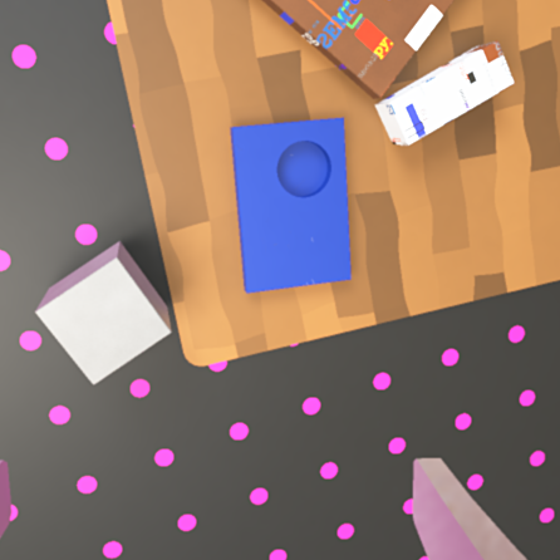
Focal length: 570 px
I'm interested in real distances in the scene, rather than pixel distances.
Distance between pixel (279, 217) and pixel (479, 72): 16.3 centimetres
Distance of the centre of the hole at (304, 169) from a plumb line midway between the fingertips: 11.0 centimetres
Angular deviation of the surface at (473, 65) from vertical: 89°
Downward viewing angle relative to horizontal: 70°
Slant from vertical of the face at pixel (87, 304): 90°
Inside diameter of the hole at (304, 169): 3.8 centimetres
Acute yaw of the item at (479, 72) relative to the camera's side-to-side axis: 28°
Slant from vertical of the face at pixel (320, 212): 90°
